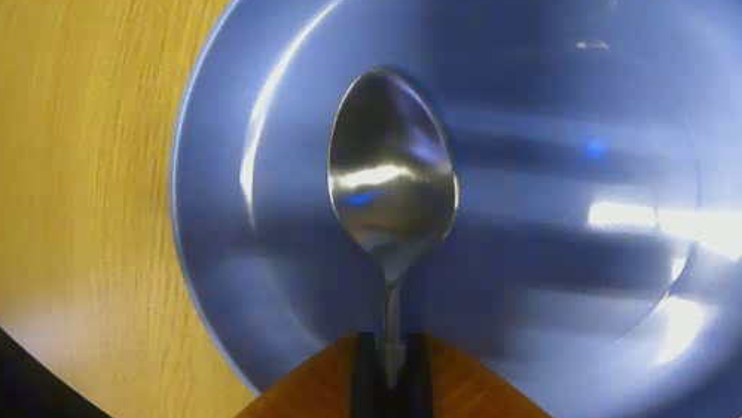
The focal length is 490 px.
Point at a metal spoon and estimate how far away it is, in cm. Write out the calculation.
Pixel: (388, 155)
Opposite edges: (351, 237), (457, 205)
Size in pixels = sqrt((457 - 351)^2 + (237 - 205)^2) = 111 px
Actual size: about 3.4 cm
Depth = focal length * actual size / size in pixels = 490 * 3.4 / 111 = 15.0 cm
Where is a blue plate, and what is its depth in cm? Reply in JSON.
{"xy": [613, 43], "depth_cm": 12.6}
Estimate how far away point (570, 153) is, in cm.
13.2
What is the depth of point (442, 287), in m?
0.14
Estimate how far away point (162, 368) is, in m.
0.20
